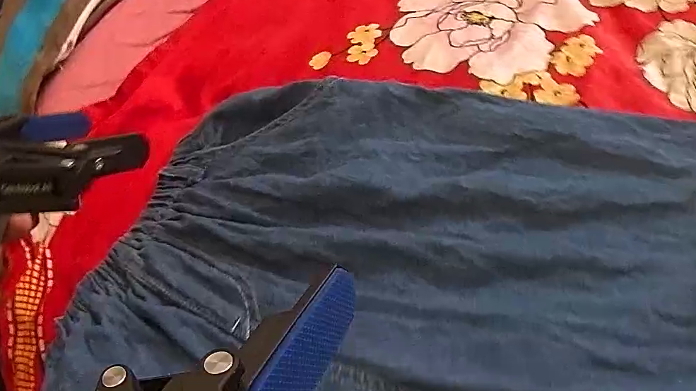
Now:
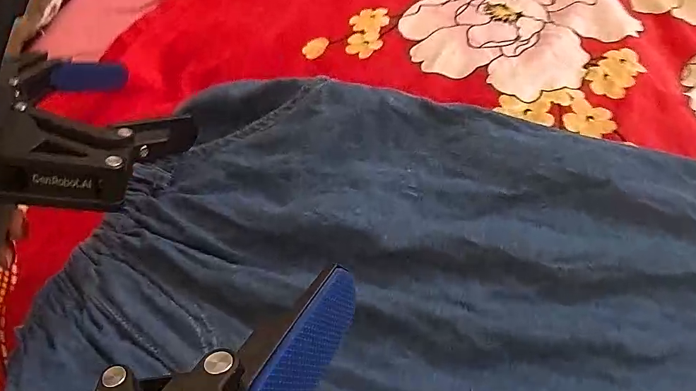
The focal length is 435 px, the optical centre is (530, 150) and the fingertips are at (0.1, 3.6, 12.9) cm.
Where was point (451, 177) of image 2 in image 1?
[446, 144]
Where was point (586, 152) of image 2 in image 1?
[555, 116]
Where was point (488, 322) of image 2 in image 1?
[483, 248]
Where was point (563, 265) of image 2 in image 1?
[541, 199]
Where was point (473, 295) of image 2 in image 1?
[469, 229]
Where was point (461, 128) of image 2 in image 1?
[451, 105]
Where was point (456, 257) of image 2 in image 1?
[453, 201]
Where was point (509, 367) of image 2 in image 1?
[502, 283]
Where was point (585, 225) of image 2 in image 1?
[557, 170]
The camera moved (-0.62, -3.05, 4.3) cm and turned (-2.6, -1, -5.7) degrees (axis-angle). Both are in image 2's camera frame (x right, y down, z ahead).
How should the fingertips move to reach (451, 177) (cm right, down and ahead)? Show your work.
Match in image 1: (446, 144)
Lens distortion: small
With the camera's turn undone = (446, 144) rotated by (2.6, 1, 5.7) degrees = (456, 116)
Parallax in y = 116 - 177 = -61 px
Pixels from centre = 116 - 150 = -34 px
Depth = (focal length * move down - pixels from centre * move ahead) / parallax = (435 * (-3.05) - (-34) * 4.3) / (-61) = (-1326.75 - (-146.2)) / (-61) = -1180.55 / (-61) = 19.4 cm
Right of the camera = (x - centre x) * depth / focal length = (451 - 530) * 19.4 / 435 = -3.5 cm
Down from the camera = (y - centre y) * depth / focal length = (177 - 150) * 19.4 / 435 = 1.2 cm
From the fingertips = (right, down, depth) - fingertips = (-3.5, 1.2, 19.4) - (0.1, 3.6, 12.9) = (-3.6, -2.4, 6.5) cm
Between the fingers? no
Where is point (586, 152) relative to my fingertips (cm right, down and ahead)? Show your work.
Match in image 1: (555, 116)
Lens distortion: small
With the camera's turn undone = (555, 116) rotated by (2.6, 1, 5.7) degrees = (567, 99)
Parallax in y = 99 - 152 = -53 px
Pixels from centre = 99 - 150 = -51 px
Depth = (focal length * move down - pixels from centre * move ahead) / parallax = (435 * (-3.05) - (-51) * 4.3) / (-53) = (-1326.75 - (-219.3)) / (-53) = -1107.45 / (-53) = 20.9 cm
Right of the camera = (x - centre x) * depth / focal length = (586 - 530) * 20.9 / 435 = 2.7 cm
Down from the camera = (y - centre y) * depth / focal length = (152 - 150) * 20.9 / 435 = 0.1 cm
From the fingertips = (right, down, depth) - fingertips = (2.7, 0.1, 20.9) - (0.1, 3.6, 12.9) = (2.6, -3.5, 8.0) cm
Between the fingers? no
